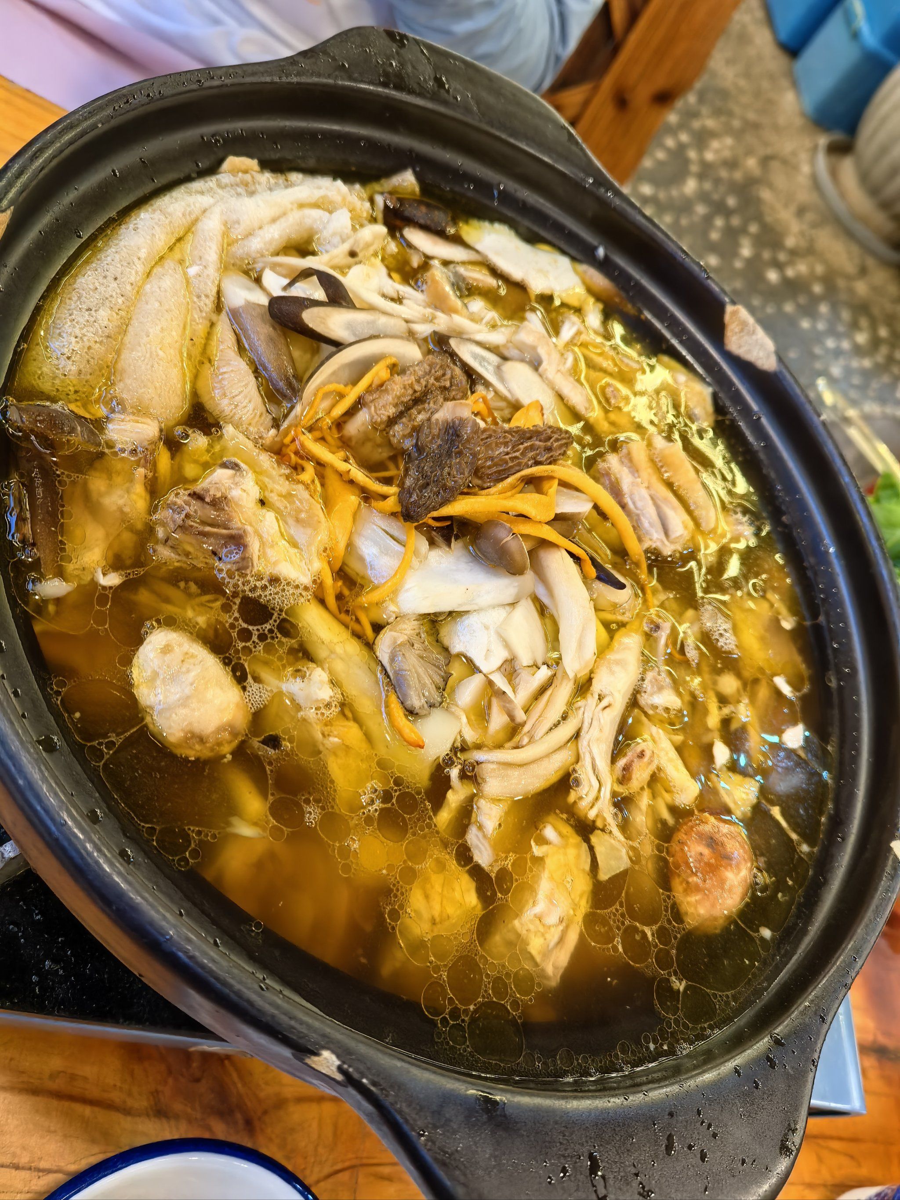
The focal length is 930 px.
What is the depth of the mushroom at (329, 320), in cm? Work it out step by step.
Edge pixels: (267, 308), (409, 335)
Real size ~ 4.3 cm
Apparent size = sqrt((409 - 267)**2 + (335 - 308)**2) = 145 px
Distance = focal length * real size / apparent size = 930 * 4.3 / 145 = 27.6 cm
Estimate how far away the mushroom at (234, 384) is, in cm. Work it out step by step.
Edge pixels: (210, 327), (261, 441)
Real size ~ 3.3 cm
Apparent size = sqrt((261 - 210)**2 + (441 - 327)**2) = 125 px
Distance = focal length * real size / apparent size = 930 * 3.3 / 125 = 24.6 cm
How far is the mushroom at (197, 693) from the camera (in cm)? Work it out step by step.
Edge pixels: (138, 648), (236, 746)
Real size ~ 3.2 cm
Apparent size = sqrt((236 - 138)**2 + (746 - 648)**2) = 139 px
Distance = focal length * real size / apparent size = 930 * 3.2 / 139 = 21.4 cm
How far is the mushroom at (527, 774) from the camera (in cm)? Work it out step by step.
Edge pixels: (477, 783), (578, 757)
Real size ~ 2.7 cm
Apparent size = sqrt((578 - 477)**2 + (783 - 757)**2) = 104 px
Distance = focal length * real size / apparent size = 930 * 2.7 / 104 = 24.1 cm
